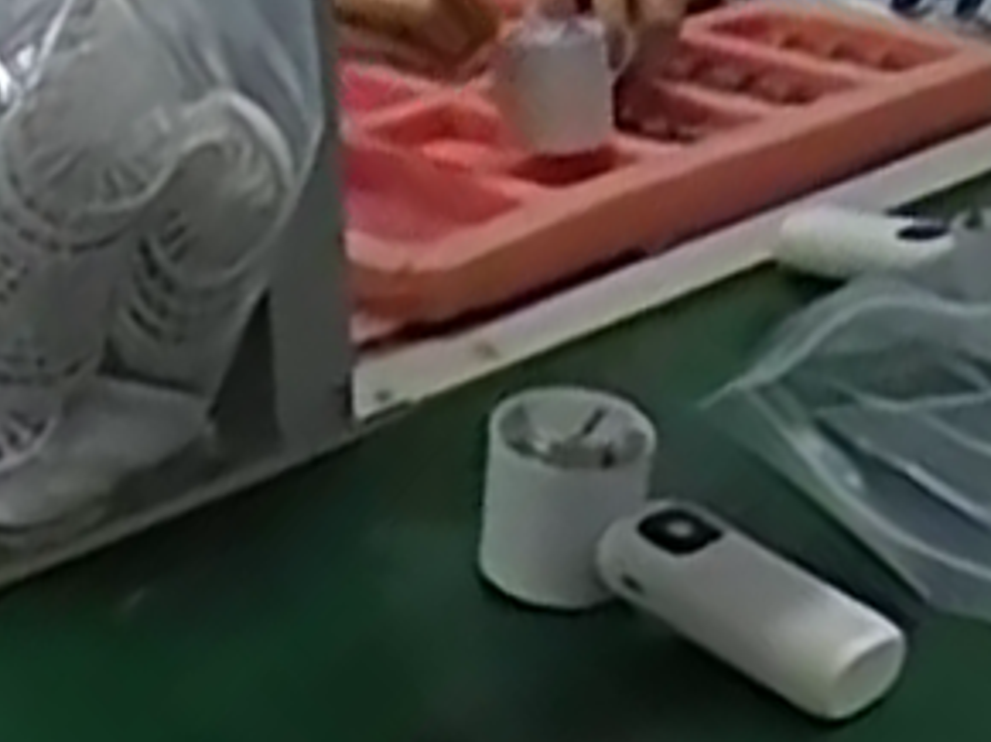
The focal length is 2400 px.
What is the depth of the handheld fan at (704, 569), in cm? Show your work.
Opposite edges: (484, 475), (906, 641)
Physical size ≈ 14.4 cm
Size in the image = √((906 - 484)² + (641 - 475)²) = 453 px
Distance = focal length × physical size / size in the image = 2400 × 14.4 / 453 = 76.3 cm
